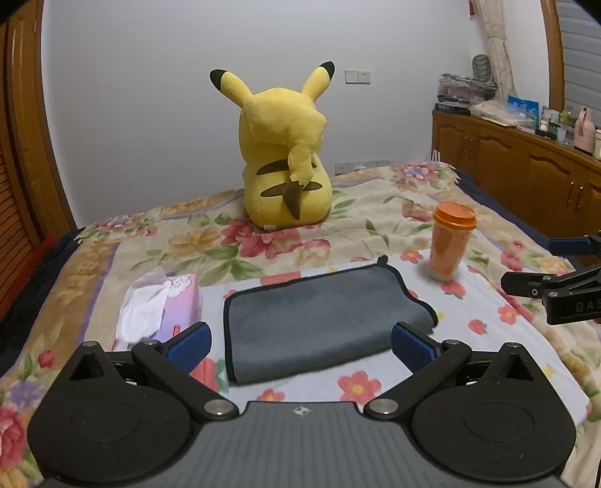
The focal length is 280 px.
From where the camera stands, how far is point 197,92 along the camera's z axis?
50.31 inches

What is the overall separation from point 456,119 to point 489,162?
381 millimetres

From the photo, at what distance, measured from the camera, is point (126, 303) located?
341mm

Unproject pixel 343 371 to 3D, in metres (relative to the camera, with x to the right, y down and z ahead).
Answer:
(0.051, 0.144, 0.339)

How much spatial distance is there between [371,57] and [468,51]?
0.879 metres

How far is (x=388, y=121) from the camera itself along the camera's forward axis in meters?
1.636

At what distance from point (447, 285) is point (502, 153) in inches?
49.11

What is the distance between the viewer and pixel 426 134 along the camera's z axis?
1.732 metres

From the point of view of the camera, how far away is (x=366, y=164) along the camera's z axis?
1.778 m

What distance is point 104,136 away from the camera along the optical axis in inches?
48.42

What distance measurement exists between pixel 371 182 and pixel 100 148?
1.556 meters

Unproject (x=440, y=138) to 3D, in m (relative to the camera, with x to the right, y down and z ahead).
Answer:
(0.958, -0.854, 1.671)

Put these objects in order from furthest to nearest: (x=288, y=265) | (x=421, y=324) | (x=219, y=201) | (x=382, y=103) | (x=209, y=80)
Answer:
(x=382, y=103) → (x=209, y=80) → (x=219, y=201) → (x=288, y=265) → (x=421, y=324)

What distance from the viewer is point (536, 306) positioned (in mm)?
403

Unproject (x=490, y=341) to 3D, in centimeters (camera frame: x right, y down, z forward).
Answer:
(28.7, 12.6, 34.7)

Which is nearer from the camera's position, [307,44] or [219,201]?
[219,201]

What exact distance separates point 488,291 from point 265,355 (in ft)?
1.357

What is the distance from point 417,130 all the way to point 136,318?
198.5cm

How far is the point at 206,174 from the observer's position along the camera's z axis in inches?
60.90

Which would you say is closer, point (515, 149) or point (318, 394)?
point (318, 394)

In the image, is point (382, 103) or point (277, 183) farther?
point (382, 103)

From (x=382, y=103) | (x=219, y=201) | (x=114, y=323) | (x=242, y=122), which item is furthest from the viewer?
(x=382, y=103)

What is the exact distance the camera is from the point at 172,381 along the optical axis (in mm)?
68
